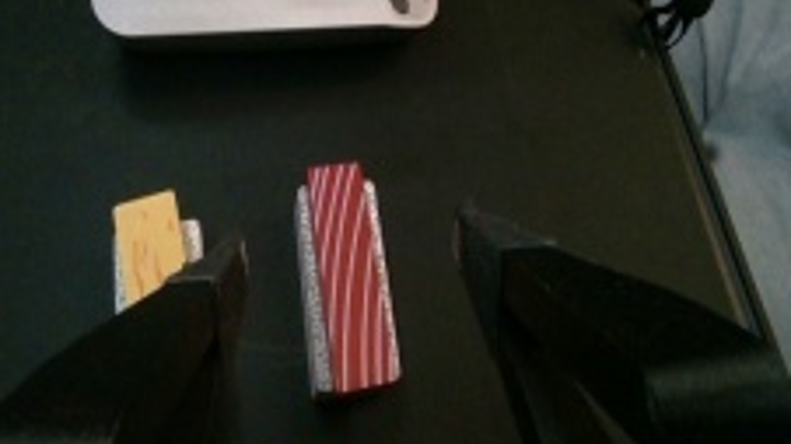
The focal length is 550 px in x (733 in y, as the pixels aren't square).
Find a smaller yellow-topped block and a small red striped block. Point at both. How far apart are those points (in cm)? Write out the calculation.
Smaller yellow-topped block: pixel (166, 246), depth: about 21.2 cm
Small red striped block: pixel (348, 281), depth: about 22.8 cm
Offset across the image: about 7.2 cm
Depth offset = 22.8 - 21.2 = 1.6 cm
Distance = sqrt(offset across the image^2 + depth offset^2) = sqrt(7.2^2 + 1.6^2) = 7.4 cm
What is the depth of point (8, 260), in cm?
23.0
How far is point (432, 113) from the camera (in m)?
0.296
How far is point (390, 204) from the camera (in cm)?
27.4
